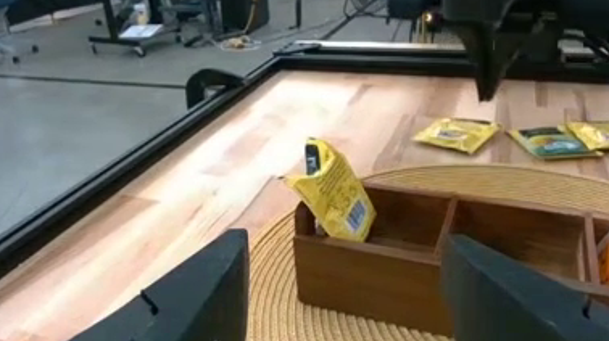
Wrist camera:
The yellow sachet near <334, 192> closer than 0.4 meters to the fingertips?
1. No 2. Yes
2. Yes
